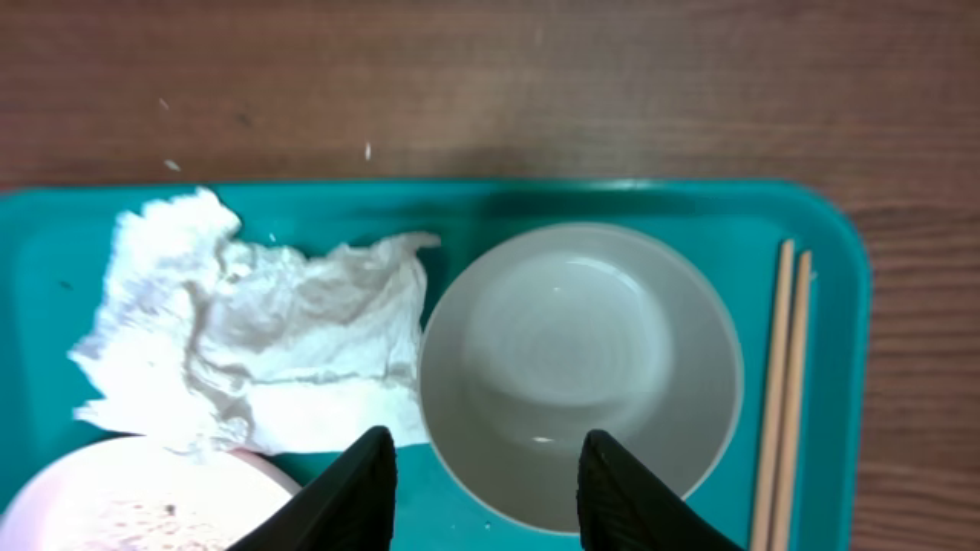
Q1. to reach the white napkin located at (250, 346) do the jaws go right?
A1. Nope

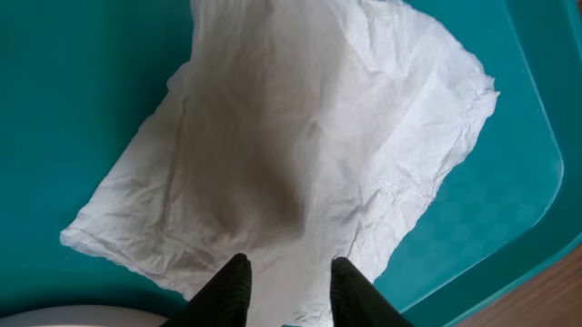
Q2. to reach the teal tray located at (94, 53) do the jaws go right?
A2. Nope

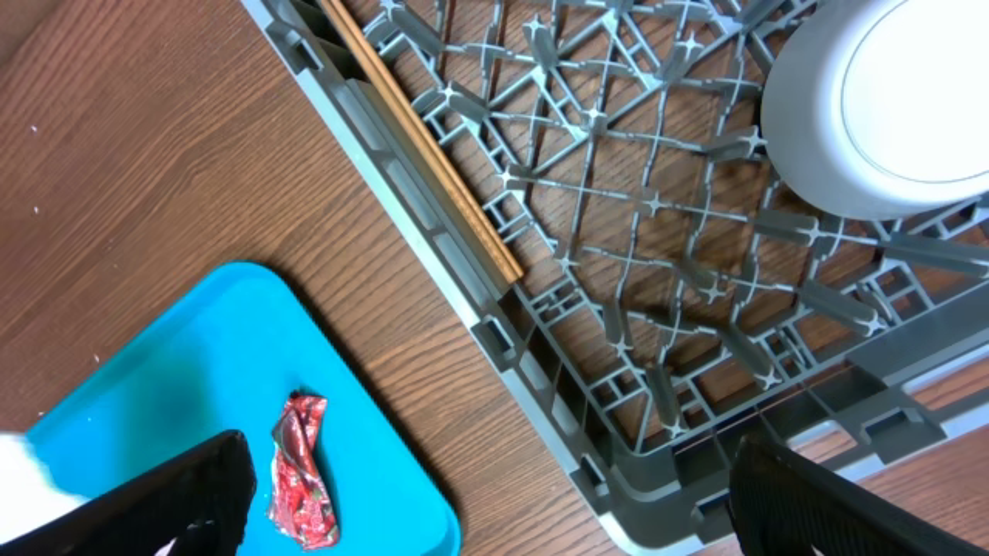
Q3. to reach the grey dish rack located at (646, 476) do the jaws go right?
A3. Yep

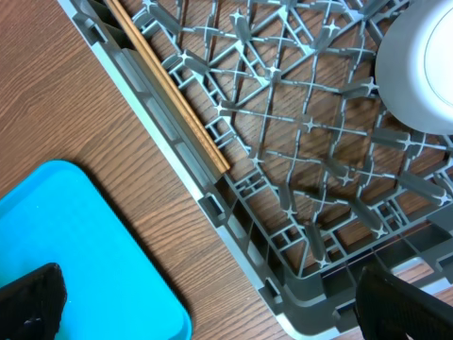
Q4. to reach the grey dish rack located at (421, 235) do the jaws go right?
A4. Yep

